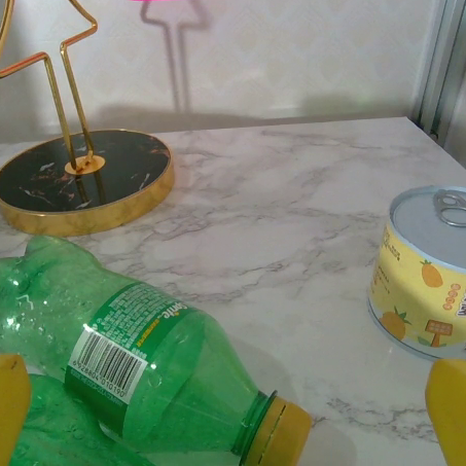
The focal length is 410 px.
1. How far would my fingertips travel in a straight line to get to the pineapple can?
About 13.5 centimetres.
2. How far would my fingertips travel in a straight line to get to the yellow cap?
About 7.5 centimetres.
